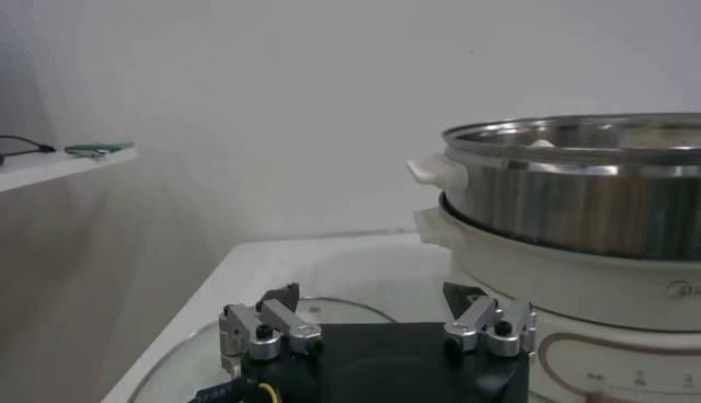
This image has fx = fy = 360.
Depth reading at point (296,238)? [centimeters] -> roughly 72.2 cm
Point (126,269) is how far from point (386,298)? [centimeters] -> roughly 59.5 cm
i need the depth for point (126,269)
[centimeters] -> roughly 76.1 cm
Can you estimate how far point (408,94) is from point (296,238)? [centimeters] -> roughly 34.7 cm
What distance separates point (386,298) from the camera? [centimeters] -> roughly 48.8 cm
